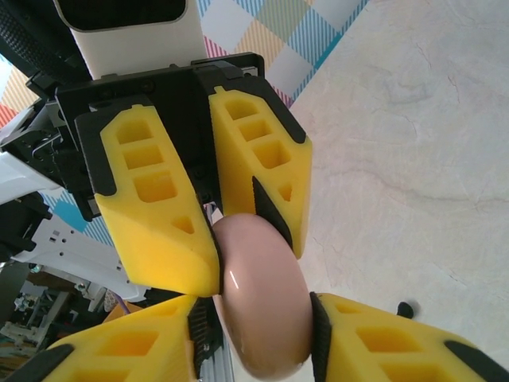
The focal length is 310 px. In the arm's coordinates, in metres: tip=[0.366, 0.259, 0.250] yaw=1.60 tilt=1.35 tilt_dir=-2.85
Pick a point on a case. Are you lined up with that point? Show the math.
Case: pixel (262, 326)
Spot straight below the gripper: (255, 310)
Gap right in the image ≈ 0.012 m
Gap up in the image ≈ -0.010 m
Image right, in the arm's axes = (cos(yaw), sin(yaw)) = (cos(1.60), sin(1.60)) = (-0.029, 1.000)
Image up, in the arm's axes = (-sin(yaw), cos(yaw)) = (-1.000, -0.029)
Move = gap right * image right + gap up * image up = 0.012 * (-0.029, 1.000) + (-0.010) * (-1.000, -0.029) = (0.010, 0.012) m
New position = tip + move = (0.366, 0.259) + (0.010, 0.012) = (0.376, 0.271) m
Distance to move = sqrt(0.010^2 + 0.012^2) = 0.016 m
Lined up (within 0.02 m)? 0.016 < 0.02, so yes
